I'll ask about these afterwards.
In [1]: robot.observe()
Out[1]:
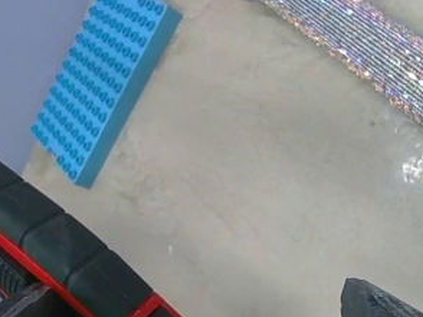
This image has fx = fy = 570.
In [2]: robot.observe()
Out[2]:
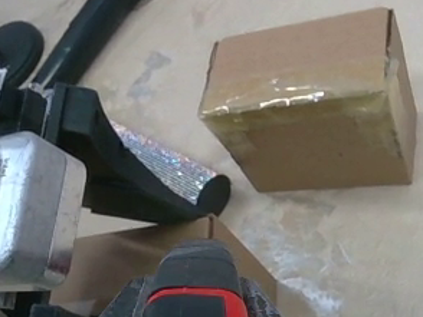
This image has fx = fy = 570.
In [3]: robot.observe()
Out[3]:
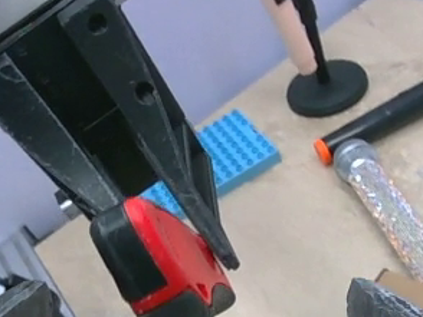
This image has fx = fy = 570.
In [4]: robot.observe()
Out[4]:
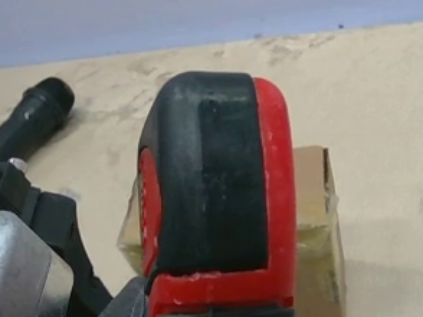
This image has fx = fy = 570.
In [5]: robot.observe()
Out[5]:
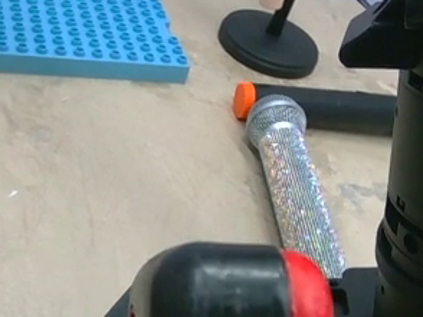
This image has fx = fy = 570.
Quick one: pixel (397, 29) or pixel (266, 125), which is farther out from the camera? Pixel (266, 125).
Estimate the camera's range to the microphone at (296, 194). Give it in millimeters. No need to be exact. 421 mm.
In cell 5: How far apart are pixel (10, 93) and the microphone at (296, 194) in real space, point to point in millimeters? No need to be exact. 244 mm.
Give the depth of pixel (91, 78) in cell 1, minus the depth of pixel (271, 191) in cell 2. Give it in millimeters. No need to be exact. 160 mm.
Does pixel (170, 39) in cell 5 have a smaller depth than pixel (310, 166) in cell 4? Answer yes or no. No.
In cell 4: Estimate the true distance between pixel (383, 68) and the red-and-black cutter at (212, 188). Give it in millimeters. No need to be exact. 503 mm.
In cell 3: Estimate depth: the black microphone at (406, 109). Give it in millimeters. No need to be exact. 701 mm.
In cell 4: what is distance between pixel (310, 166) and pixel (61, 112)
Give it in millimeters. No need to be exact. 350 mm.
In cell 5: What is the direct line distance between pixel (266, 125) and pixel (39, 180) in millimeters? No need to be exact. 187 mm.
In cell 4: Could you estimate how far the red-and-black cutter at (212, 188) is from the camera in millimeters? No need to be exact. 68 mm.
